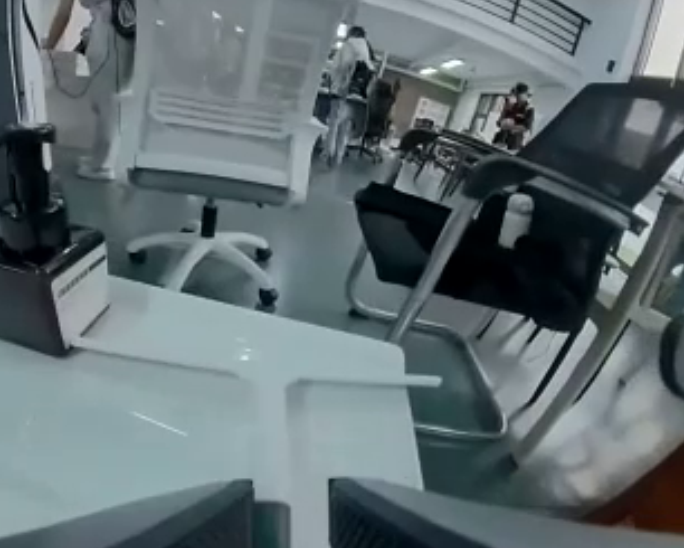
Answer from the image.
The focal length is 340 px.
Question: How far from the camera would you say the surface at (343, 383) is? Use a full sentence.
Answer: Relative to the camera, the surface at (343, 383) sits at a depth of 22cm.

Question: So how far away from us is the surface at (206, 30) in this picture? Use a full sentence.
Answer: By my estimate, the surface at (206, 30) is 60cm from the camera.

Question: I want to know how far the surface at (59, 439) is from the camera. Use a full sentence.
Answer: The surface at (59, 439) appears at a camera distance of 12cm.

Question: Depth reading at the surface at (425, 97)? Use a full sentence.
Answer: From the lens, the surface at (425, 97) is about 501cm away.

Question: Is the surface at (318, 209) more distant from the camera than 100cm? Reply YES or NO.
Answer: YES

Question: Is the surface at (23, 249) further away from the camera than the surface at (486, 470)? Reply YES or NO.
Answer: NO

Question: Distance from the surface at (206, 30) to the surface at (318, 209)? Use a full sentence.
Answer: The distance separating the surface at (318, 209) and the surface at (206, 30) is roughly 145cm.

